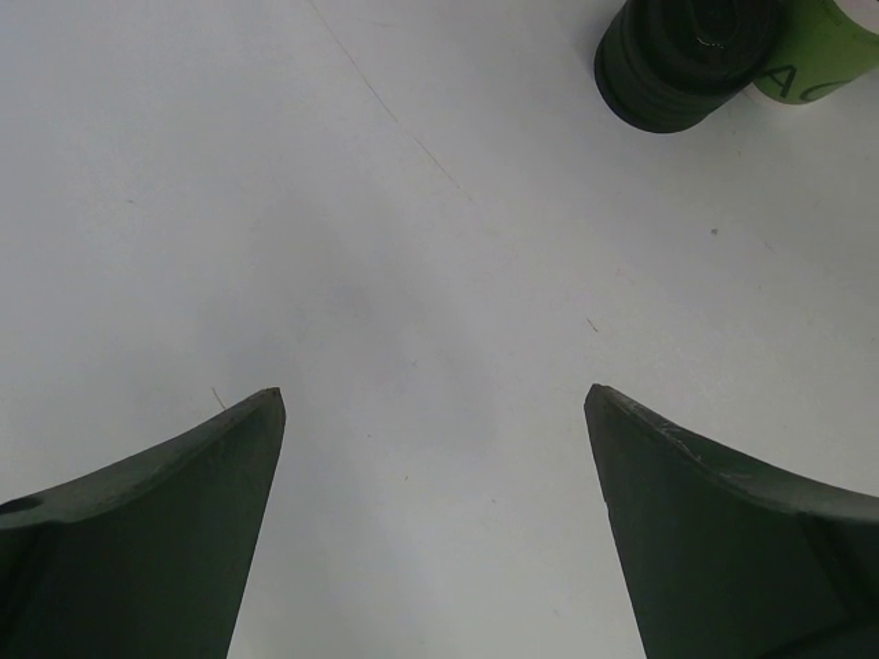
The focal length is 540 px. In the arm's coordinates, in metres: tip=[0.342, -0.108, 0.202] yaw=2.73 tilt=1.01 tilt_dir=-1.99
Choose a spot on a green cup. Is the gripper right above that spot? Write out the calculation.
Green cup: at (828, 44)
Going straight down, the gripper lands at: (440, 400)
Error right in the image ~ 0.207 m
Error up in the image ~ 0.184 m
Image right, in the arm's axes = (cos(yaw), sin(yaw)) = (cos(2.73), sin(2.73)) = (-0.916, 0.400)
Image up, in the arm's axes = (-sin(yaw), cos(yaw)) = (-0.400, -0.916)
Move = error right * image right + error up * image up = 0.207 * (-0.916, 0.400) + 0.184 * (-0.400, -0.916) = (-0.263, -0.086) m
Goal = tip + move = (0.342, -0.108) + (-0.263, -0.086) = (0.079, -0.194) m
Length of the move = sqrt((-0.263)**2 + (-0.086)**2) = 0.277 m
Lined up (within 0.02 m)? 0.277 >= 0.02, so no
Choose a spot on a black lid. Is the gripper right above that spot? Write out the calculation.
Black lid: at (673, 58)
Going straight down, the gripper lands at: (440, 400)
Error right in the image ~ 0.133 m
Error up in the image ~ 0.189 m
Image right, in the arm's axes = (cos(yaw), sin(yaw)) = (cos(2.73), sin(2.73)) = (-0.916, 0.400)
Image up, in the arm's axes = (-sin(yaw), cos(yaw)) = (-0.400, -0.916)
Move = error right * image right + error up * image up = 0.133 * (-0.916, 0.400) + 0.189 * (-0.400, -0.916) = (-0.197, -0.120) m
Goal = tip + move = (0.342, -0.108) + (-0.197, -0.120) = (0.145, -0.228) m
Length of the move = sqrt((-0.197)**2 + (-0.120)**2) = 0.231 m
Lined up (within 0.02 m)? 0.231 >= 0.02, so no
